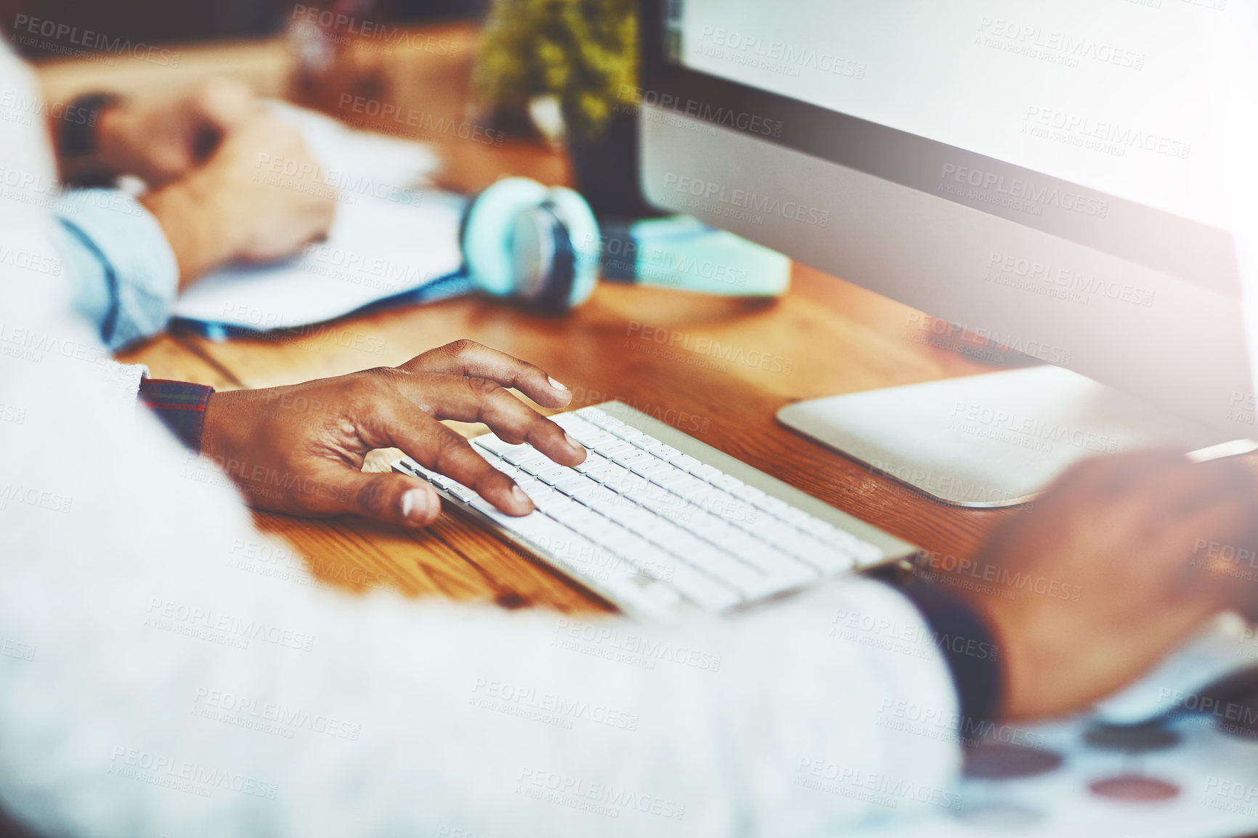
Operator: Does the spot at [88, 475] fall at a range of less than 50 cm from the camera? Answer yes or no.
Robot: no
Operator: Does the white wireless keyboard located at [668, 518] fall at a range of less than 30 cm from the camera? Answer yes or no.
Robot: no
Operator: Does the headphone ear cup located at [497, 233] fall at a range of less than 50 cm from the camera? Answer yes or no.
Robot: no
Operator: Does the blue shirt cuff located at [118, 263] fall at a range of less than 190 cm from the camera? Answer yes or no.
Robot: yes
Operator: Does the plaid shirt cuff located at [178, 407] fall at a range of less than 50 cm from the camera? Answer yes or no.
Robot: no
Operator: Does the spot at [930, 335] fall at a range of less than 40 cm from the camera? Answer yes or no.
Robot: no
Operator: What's the distance from my viewpoint to the spot at [1093, 91]? (in cm) Reply in plain English.
Robot: Maybe 70.2 cm.
Operator: the depth at the spot at [1, 640]? (in cm) Reply in plain English.
Robot: That's 59.6 cm.
